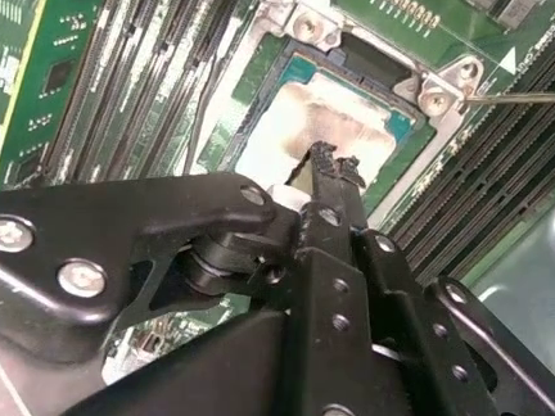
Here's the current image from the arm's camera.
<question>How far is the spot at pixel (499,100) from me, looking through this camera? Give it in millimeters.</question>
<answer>approximately 143 millimeters</answer>
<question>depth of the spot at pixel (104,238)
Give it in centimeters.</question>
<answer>approximately 7.9 centimeters</answer>
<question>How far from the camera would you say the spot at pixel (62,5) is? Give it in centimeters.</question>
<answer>approximately 12.6 centimeters</answer>
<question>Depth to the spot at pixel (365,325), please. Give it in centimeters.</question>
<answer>approximately 8.5 centimeters</answer>
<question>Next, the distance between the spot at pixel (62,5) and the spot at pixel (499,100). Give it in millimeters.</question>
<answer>approximately 118 millimeters</answer>
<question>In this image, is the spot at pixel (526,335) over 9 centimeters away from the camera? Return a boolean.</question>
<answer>true</answer>
